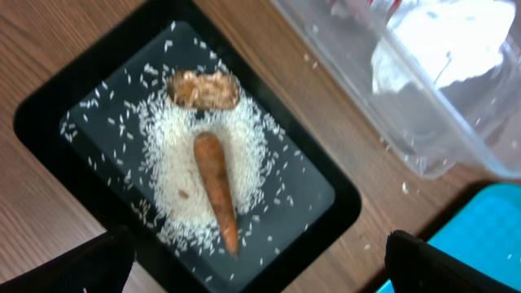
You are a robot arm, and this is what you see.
Work out how far left or right the carrot at pixel (208, 153) is from the claw.
left by 4.6 cm
How far does the hand need to go straight ahead to be even with the black tray at pixel (37, 119)?
14.8 cm
What is the remaining forward travel for the fingers to reach the carrot at pixel (208, 153)?
13.8 cm
lateral delta fingertips to the black tray at pixel (37, 119)
left by 19.9 cm
